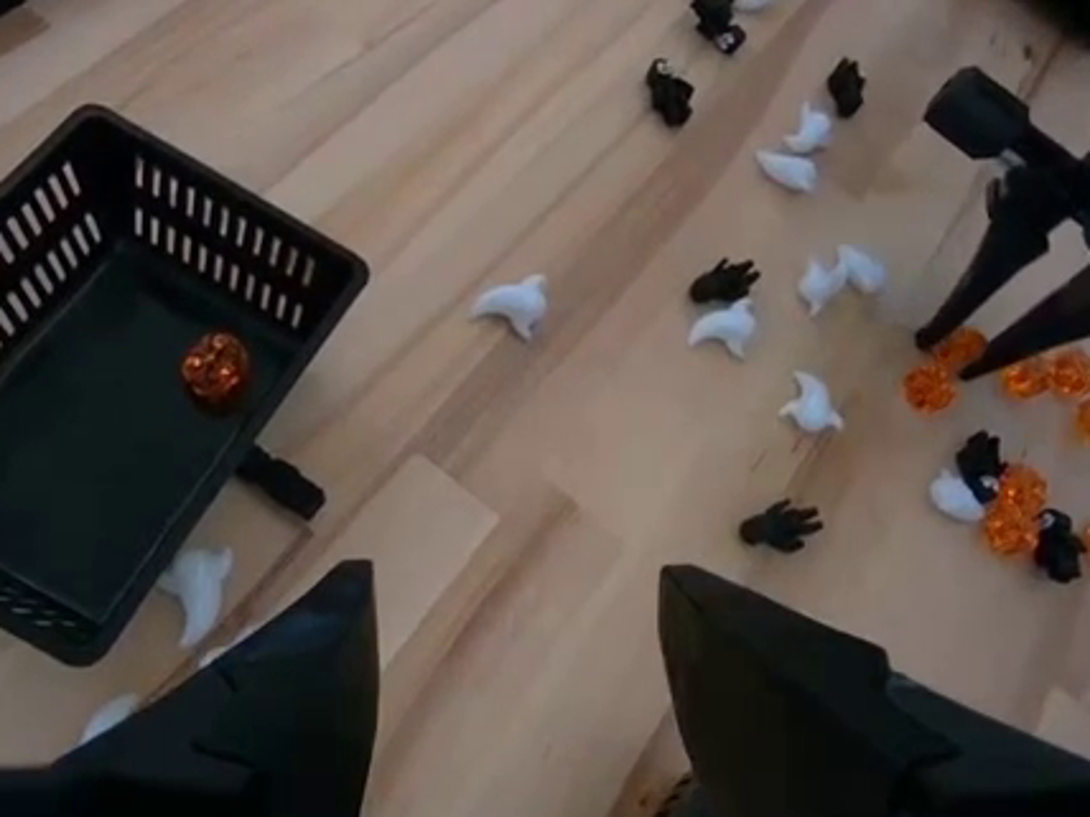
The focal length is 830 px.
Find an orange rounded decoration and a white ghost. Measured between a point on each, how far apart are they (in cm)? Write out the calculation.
Orange rounded decoration: at (217, 357), depth ≈ 30.0 cm
White ghost: at (518, 301), depth ≈ 34.6 cm
Gap across the image ≈ 11.6 cm
Depth gap = 34.6 - 30.0 = 4.6 cm
Total distance = √(gap across the image² + depth gap²) = √(11.6² + 4.6²) = 12.5 cm
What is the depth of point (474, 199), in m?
0.37
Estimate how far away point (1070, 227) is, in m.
0.47
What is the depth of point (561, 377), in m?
0.35
